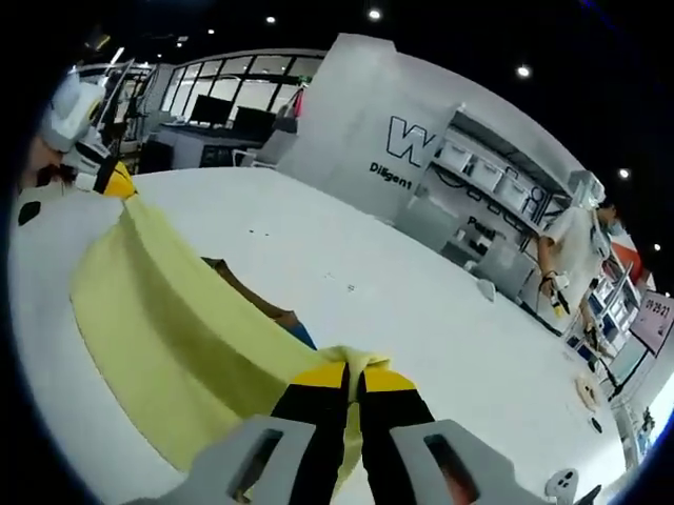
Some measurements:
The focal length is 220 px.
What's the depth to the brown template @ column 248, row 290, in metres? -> 0.264 metres.
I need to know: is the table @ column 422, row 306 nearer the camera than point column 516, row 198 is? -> Yep.
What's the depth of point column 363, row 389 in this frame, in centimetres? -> 8.6 centimetres.
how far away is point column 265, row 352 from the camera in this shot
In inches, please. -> 4.9 inches.
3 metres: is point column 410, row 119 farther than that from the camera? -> Nope.
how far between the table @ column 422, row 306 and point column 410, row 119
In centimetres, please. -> 248.5 centimetres.
